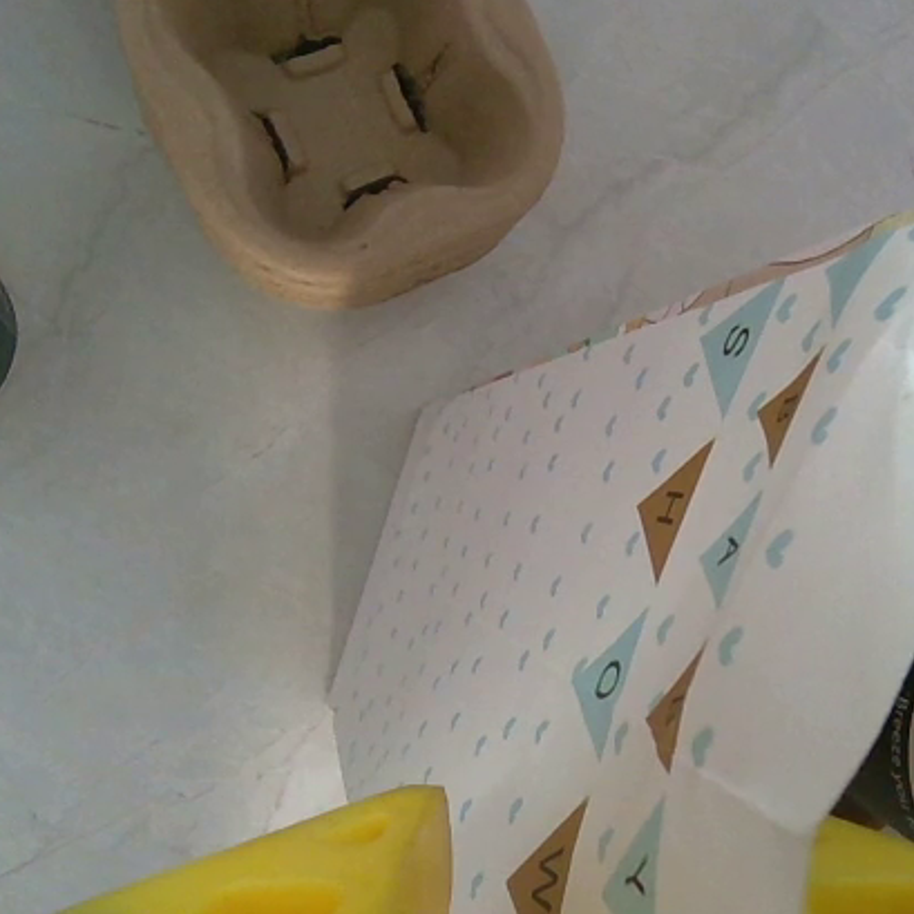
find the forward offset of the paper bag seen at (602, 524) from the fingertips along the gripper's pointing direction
42 mm

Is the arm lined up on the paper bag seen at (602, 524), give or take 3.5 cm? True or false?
true

